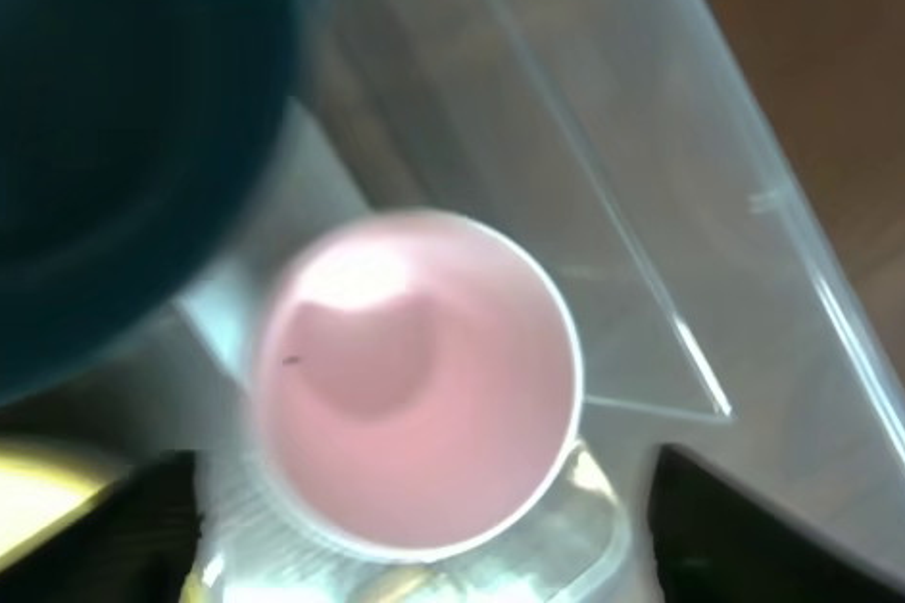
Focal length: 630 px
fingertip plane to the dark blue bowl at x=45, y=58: 11.3 cm
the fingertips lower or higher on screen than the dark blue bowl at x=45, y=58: lower
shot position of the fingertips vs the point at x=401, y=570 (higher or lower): higher
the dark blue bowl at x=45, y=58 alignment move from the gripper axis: left 10.4 cm, then up 4.6 cm
